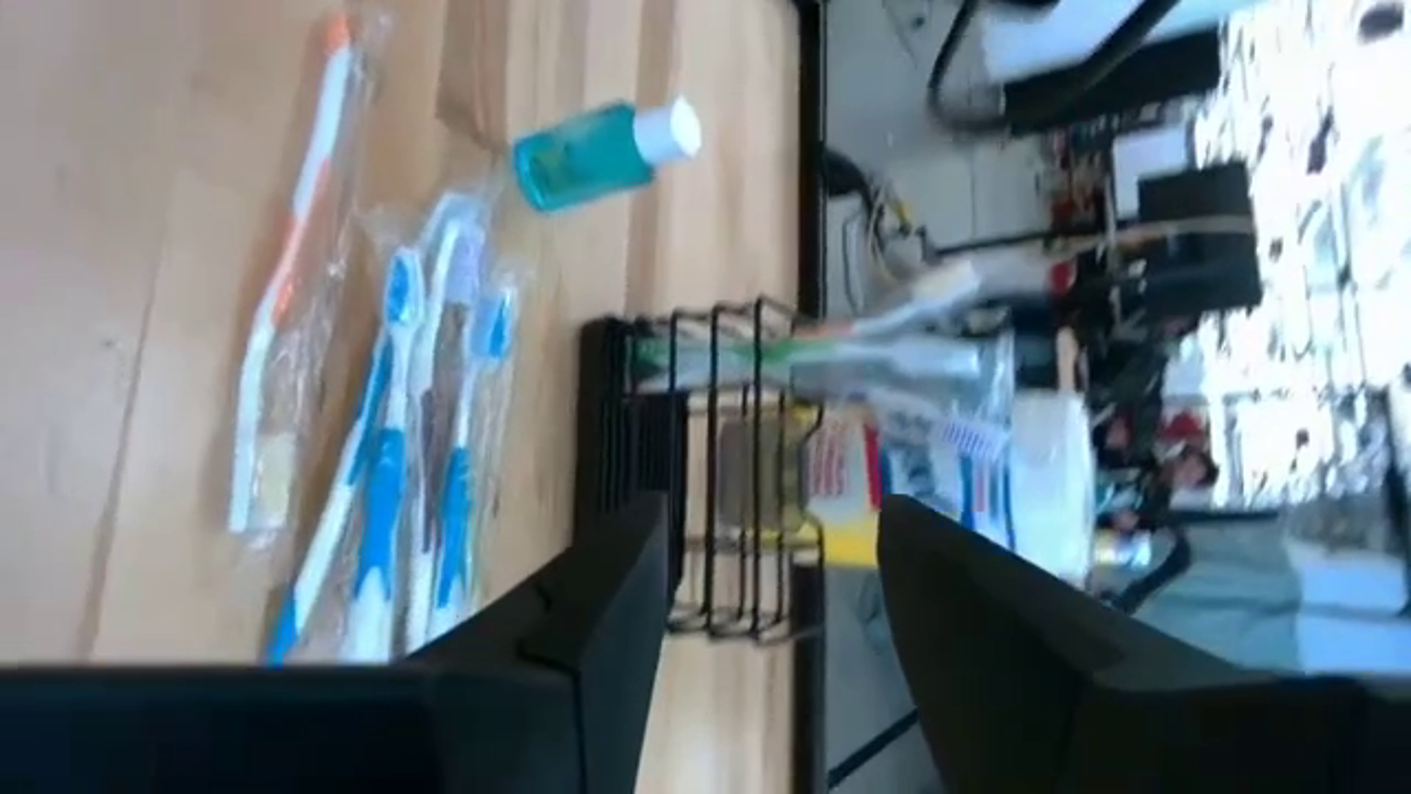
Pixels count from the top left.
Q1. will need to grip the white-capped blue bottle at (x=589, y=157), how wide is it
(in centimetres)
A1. The white-capped blue bottle at (x=589, y=157): about 3.4 cm.

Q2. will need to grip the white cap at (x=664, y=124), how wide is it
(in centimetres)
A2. The white cap at (x=664, y=124): about 2.8 cm.

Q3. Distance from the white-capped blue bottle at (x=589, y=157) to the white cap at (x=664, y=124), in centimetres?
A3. Around 3.8 cm.

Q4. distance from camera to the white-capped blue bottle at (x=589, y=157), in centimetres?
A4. Roughly 31.4 cm from the viewpoint.

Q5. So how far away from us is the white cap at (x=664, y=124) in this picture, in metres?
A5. About 0.298 m.

